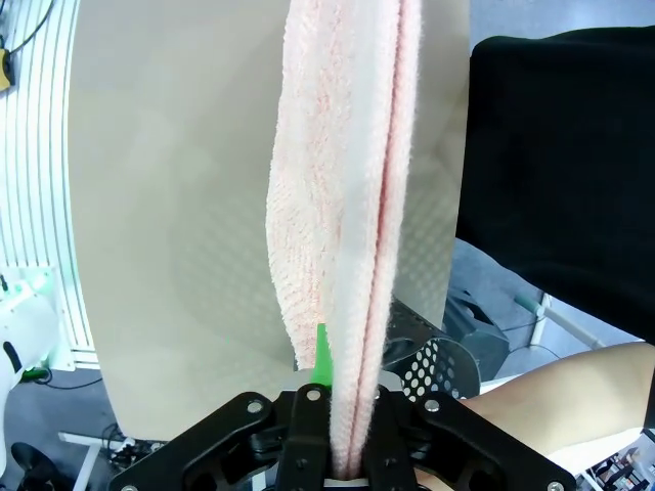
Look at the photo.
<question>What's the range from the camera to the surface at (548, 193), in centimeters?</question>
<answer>42.4cm</answer>
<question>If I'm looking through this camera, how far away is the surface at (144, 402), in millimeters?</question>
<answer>558mm</answer>
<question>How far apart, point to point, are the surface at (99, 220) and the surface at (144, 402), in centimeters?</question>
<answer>32.5cm</answer>
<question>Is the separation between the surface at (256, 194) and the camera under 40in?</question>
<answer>Yep</answer>
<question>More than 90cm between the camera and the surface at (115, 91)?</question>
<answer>Nope</answer>
